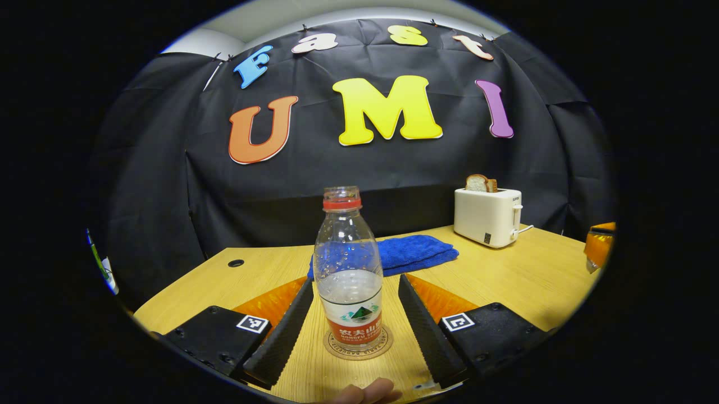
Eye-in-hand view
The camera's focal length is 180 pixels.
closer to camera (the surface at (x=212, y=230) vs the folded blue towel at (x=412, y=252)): The folded blue towel at (x=412, y=252).
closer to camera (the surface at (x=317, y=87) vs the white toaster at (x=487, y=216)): The white toaster at (x=487, y=216).
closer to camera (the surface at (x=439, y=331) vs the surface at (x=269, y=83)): The surface at (x=439, y=331).
